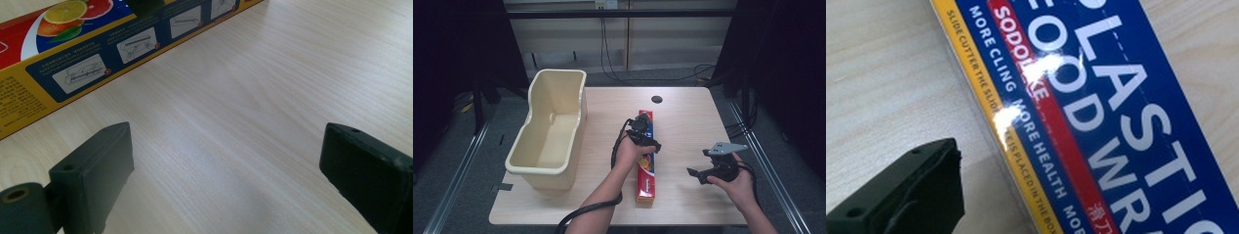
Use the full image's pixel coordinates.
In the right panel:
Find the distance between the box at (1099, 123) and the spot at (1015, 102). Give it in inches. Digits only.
0.8

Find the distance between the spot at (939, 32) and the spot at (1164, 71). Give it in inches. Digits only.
3.5

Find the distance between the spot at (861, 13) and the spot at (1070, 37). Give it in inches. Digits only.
3.5

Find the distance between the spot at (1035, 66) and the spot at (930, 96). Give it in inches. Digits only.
2.4

